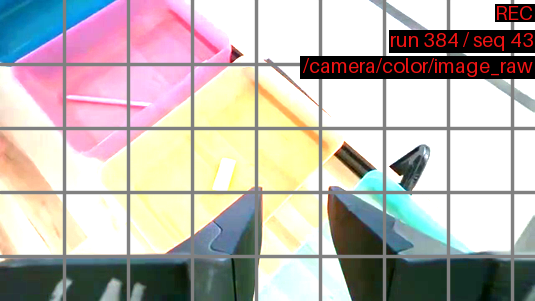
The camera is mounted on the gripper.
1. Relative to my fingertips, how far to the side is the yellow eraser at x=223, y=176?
Left by 8.0 centimeters.
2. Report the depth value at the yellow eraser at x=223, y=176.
37.8 centimeters.
